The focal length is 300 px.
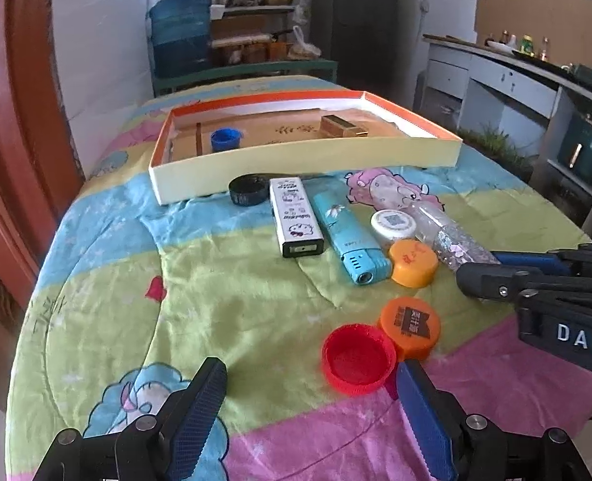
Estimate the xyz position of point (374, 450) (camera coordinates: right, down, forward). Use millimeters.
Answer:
(28, 76, 87)

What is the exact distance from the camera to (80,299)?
0.474ft

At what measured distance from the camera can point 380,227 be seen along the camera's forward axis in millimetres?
174

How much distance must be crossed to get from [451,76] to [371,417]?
1.675 meters

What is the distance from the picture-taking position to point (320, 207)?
0.644 feet

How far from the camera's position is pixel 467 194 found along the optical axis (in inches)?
9.43

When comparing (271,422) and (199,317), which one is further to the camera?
(199,317)

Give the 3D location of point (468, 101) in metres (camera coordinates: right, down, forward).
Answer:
(0.848, -0.747, 1.223)

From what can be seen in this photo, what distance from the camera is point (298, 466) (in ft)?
0.274

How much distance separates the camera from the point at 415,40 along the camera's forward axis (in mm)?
1889

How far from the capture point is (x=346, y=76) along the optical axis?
2094mm

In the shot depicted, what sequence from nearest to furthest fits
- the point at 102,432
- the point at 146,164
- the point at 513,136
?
1. the point at 102,432
2. the point at 146,164
3. the point at 513,136

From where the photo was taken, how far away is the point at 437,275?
0.158m

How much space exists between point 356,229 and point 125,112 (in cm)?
60.6

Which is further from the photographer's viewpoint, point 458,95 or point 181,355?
point 458,95

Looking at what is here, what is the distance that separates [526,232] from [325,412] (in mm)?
222

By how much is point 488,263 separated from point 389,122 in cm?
30.1
